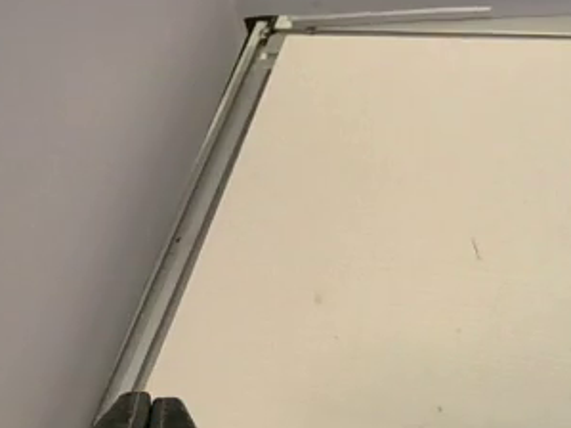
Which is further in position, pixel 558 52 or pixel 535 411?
pixel 558 52

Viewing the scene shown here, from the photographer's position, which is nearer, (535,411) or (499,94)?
(535,411)

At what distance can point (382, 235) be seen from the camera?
547mm

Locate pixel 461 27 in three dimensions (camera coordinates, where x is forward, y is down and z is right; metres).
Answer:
(0.655, -0.147, 0.138)

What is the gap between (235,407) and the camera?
1.596 feet

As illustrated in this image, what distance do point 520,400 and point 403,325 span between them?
84mm

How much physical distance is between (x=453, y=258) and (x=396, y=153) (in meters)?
0.10

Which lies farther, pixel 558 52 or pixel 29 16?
pixel 558 52

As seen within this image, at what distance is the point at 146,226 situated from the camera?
1.973 feet

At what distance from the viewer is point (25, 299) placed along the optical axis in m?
0.47

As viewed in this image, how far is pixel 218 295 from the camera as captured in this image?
54.7 centimetres

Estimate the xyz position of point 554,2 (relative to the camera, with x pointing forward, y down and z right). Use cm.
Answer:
(64.1, -15.9, 20.4)

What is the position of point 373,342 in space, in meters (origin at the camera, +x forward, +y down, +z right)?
(0.495, 0.083, 0.057)

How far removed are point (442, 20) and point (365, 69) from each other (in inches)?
2.91

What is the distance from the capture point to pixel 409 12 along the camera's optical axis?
0.68m

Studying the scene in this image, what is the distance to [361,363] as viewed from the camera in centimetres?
48.8

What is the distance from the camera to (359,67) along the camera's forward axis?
0.65 metres

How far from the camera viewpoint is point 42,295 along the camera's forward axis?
1.611ft

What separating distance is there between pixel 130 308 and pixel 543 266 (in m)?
0.30

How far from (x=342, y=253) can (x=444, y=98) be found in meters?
0.15

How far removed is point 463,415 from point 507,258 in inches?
4.46
